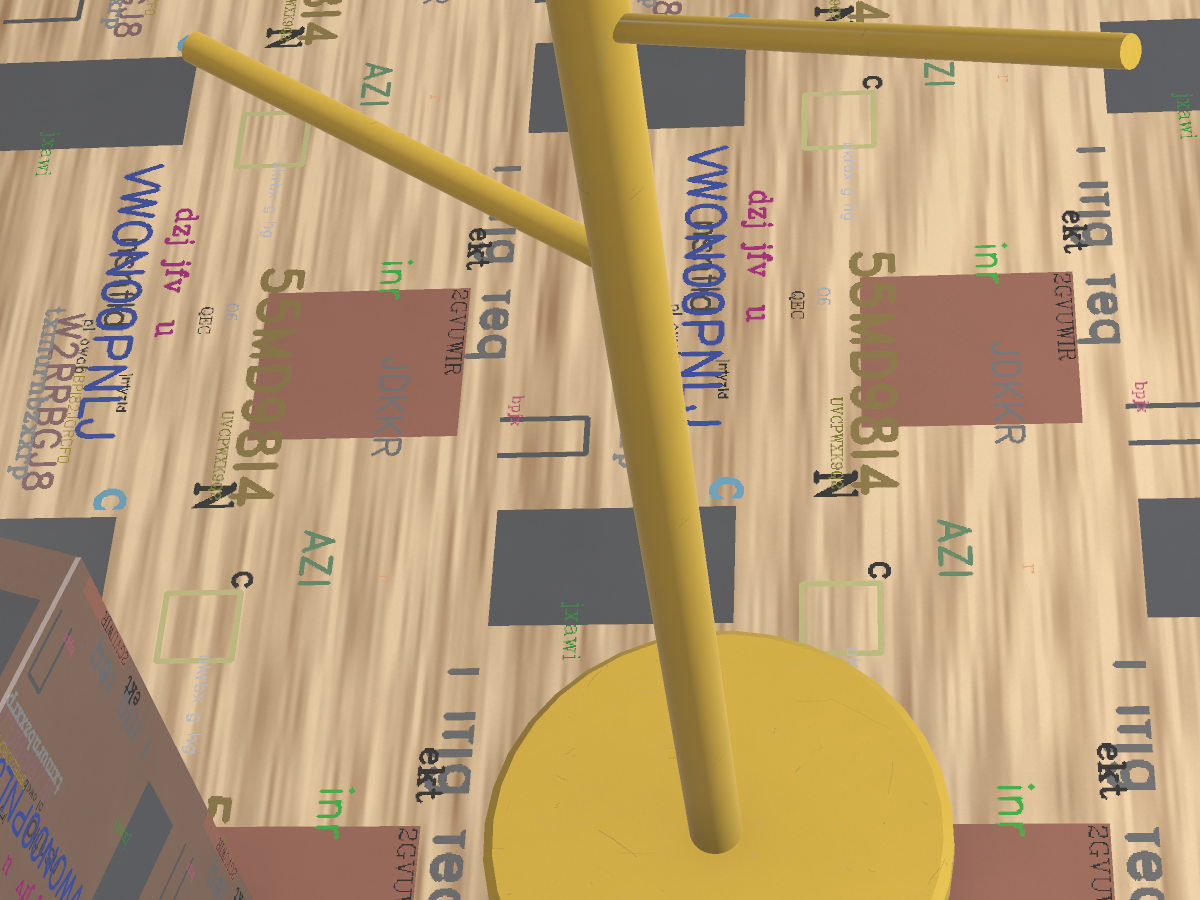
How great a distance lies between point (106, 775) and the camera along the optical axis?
64.1cm

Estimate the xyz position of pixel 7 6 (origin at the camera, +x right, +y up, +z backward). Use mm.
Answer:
(-222, 166, -991)

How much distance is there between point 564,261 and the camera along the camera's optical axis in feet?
2.934

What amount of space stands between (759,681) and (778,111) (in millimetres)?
235

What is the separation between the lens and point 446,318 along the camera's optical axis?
2.906ft

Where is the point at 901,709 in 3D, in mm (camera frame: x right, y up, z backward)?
(88, -76, -771)

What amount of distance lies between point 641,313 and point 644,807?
0.835ft

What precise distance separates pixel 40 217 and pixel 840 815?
1.213 ft

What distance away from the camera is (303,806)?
2.584ft

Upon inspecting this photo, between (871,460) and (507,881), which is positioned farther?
(871,460)

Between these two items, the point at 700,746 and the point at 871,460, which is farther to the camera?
the point at 871,460

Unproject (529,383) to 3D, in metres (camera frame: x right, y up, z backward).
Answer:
(-0.023, 0.022, -0.867)

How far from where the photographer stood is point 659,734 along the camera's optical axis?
0.773 m

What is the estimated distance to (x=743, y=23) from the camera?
0.452 meters

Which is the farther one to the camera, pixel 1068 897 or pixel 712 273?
pixel 712 273

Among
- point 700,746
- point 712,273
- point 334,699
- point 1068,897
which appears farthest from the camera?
point 712,273

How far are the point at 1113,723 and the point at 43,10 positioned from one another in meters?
0.484

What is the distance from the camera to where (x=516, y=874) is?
0.752 m

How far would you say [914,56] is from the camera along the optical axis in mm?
426

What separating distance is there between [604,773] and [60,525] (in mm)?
208

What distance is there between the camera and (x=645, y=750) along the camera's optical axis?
770 mm

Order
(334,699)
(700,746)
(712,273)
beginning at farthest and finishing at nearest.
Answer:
(712,273) > (334,699) > (700,746)

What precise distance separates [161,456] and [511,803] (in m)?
0.185
